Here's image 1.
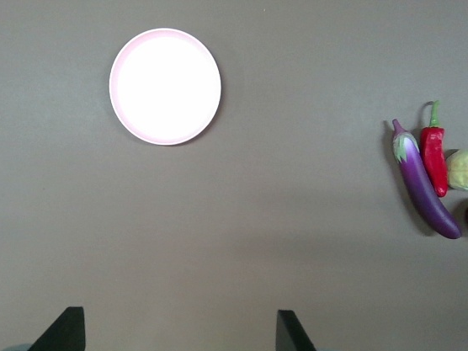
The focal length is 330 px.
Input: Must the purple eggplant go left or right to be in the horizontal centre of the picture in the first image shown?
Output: Left
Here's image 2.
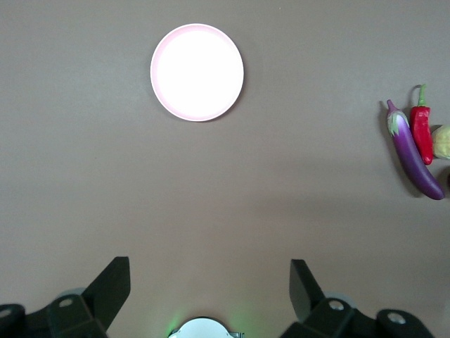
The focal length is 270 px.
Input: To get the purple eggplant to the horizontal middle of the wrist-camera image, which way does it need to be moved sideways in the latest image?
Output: Left
